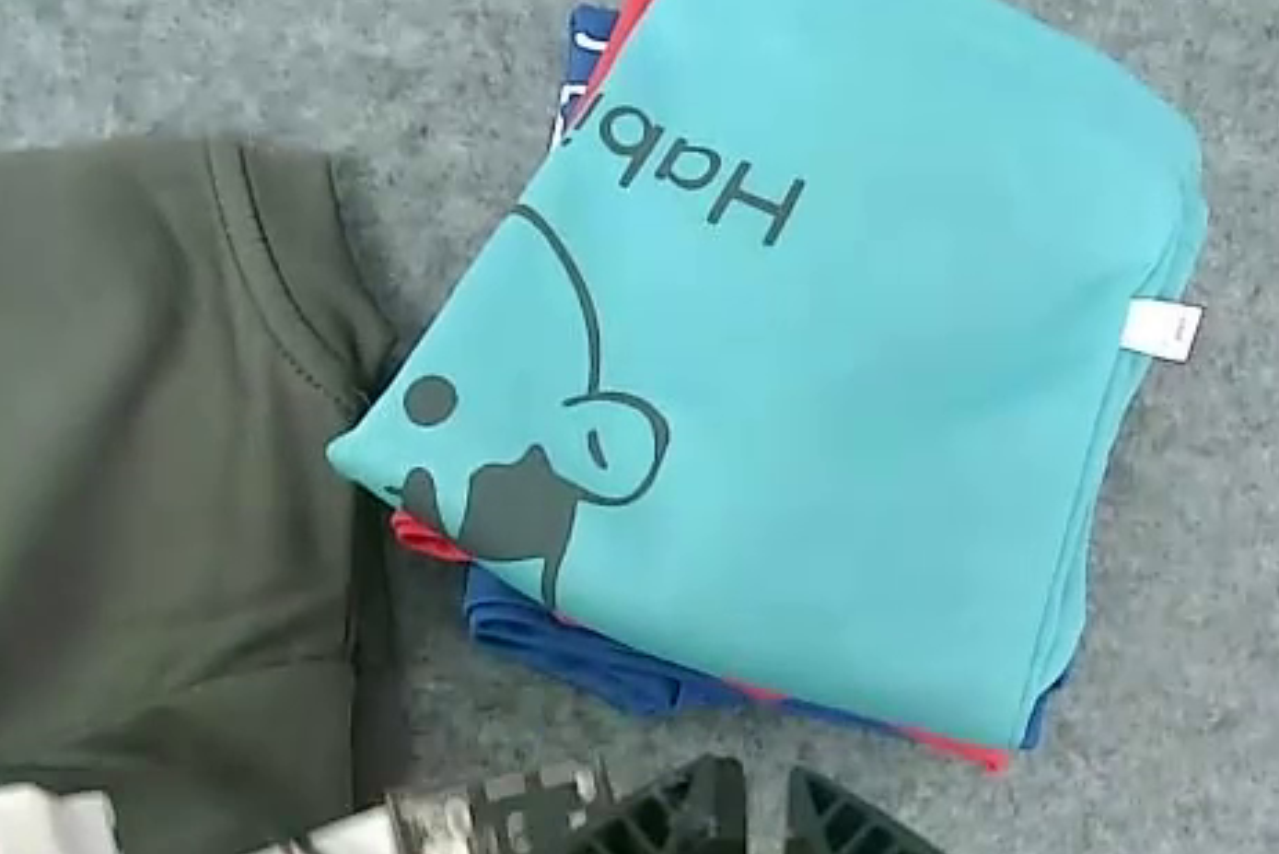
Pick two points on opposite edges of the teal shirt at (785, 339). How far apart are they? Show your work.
Actual span: about 13.5 cm
Endpoints: (512, 208), (1097, 489)
Span in the image = sqrt((1097 - 512)^2 + (489 - 208)^2) = 649 px
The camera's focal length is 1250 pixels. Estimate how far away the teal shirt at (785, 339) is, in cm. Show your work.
Distance from the camera = focal length * actual span / span in the image = 1250 * 13.5 / 649 = 26.0 cm
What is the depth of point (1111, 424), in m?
0.260
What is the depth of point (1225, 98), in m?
0.370
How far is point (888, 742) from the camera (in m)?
0.313
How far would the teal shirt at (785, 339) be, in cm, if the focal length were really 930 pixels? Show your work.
Distance from the camera = focal length * actual span / span in the image = 930 * 13.5 / 649 = 19.3 cm
